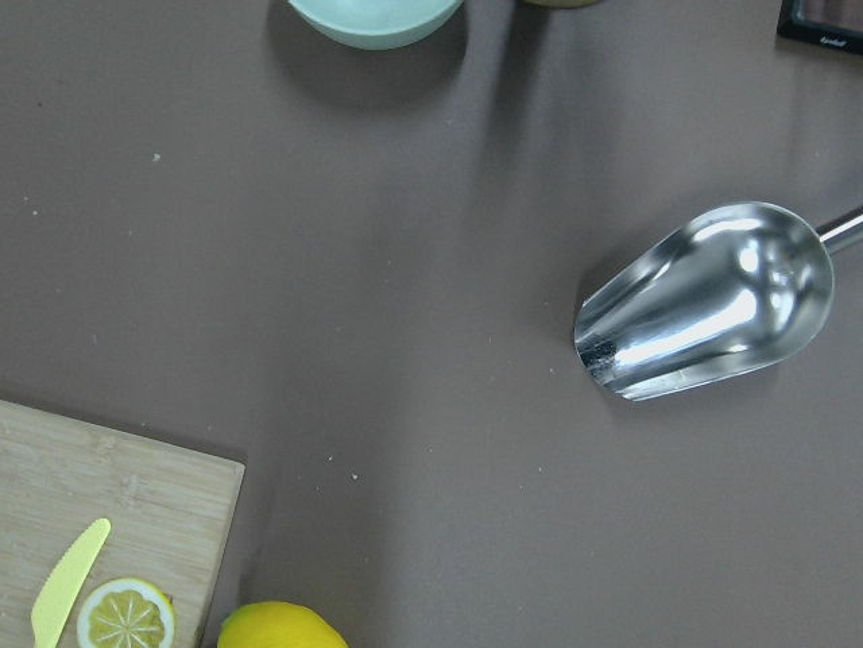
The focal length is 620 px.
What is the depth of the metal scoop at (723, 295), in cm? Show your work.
Real size ~ 9.6 cm
Edge pixels: (701, 217), (746, 372)
Size in pixels = sqrt((746 - 701)**2 + (372 - 217)**2) = 161 px
Depth = focal length * real size / size in pixels = 620 * 9.6 / 161 = 37.0 cm
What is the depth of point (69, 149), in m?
0.42
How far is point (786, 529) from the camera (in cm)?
39.4
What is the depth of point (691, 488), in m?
0.40
